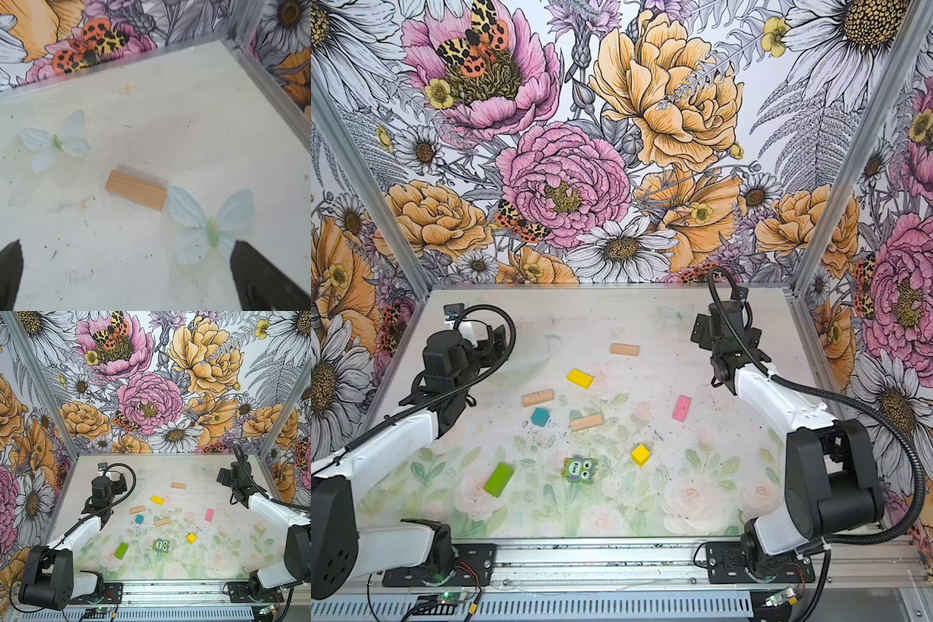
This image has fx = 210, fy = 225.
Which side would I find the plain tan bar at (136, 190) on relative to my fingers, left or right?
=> Right.
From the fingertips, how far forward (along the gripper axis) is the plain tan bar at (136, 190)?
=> About 14.6 cm.
